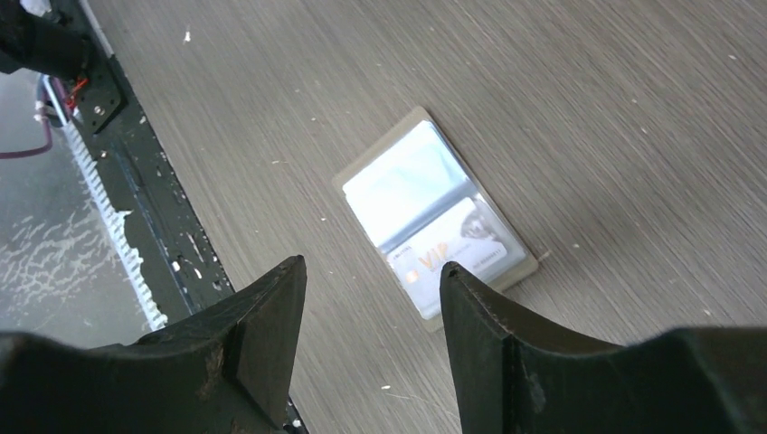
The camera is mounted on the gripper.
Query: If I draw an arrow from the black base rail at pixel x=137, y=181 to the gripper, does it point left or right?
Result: right
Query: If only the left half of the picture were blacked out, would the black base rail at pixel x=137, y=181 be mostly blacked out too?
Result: yes
